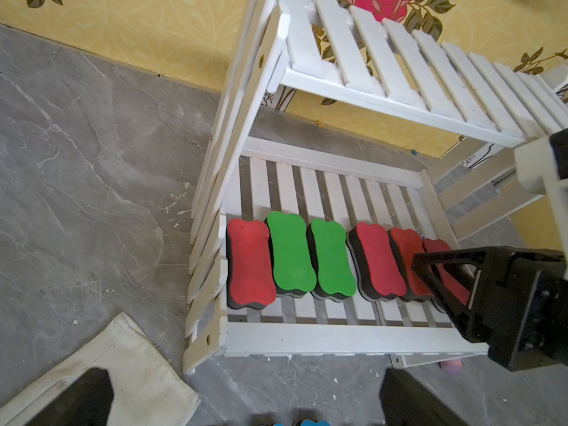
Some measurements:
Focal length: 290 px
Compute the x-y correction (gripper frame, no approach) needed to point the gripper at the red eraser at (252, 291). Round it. right 1 centimetre; down 6 centimetres
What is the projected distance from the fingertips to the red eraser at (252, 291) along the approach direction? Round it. about 11 centimetres
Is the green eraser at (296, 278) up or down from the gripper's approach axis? down
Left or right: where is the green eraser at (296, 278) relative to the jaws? right
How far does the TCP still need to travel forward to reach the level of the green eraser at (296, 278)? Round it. about 13 centimetres
